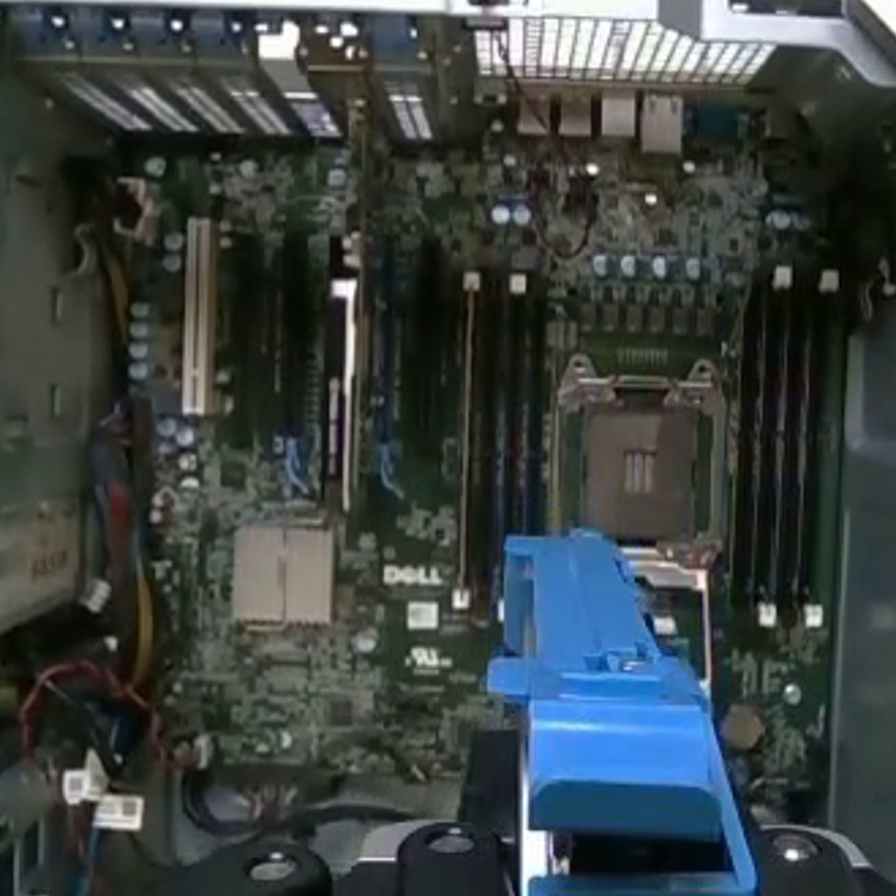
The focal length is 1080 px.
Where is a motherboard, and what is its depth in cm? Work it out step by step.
Position in the image: (398, 360)
Edges: (153, 451), (831, 477)
Apparent size = √((831 - 153)² + (477 - 451)²) = 678 px
Real size ≈ 30.7 cm
Distance from the camera = focal length · real size / apparent size = 1080 · 30.7 / 678 = 48.9 cm
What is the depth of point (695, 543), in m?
0.491
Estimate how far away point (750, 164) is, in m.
0.486
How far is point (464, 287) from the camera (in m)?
0.485
